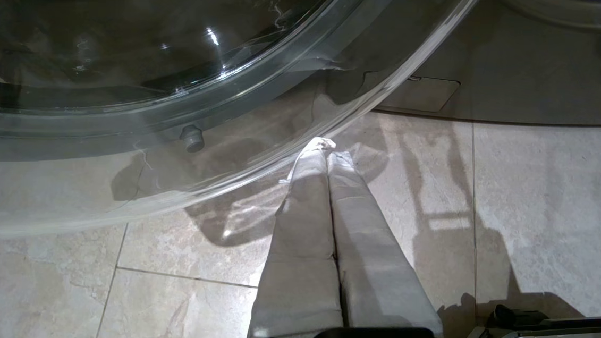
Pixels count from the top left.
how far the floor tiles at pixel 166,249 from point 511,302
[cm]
64.8

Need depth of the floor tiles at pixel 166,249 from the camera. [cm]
65.6

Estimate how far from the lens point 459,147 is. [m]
0.725

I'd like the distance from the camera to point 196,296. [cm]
62.8

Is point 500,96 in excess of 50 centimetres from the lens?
yes

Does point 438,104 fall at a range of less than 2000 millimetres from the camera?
yes

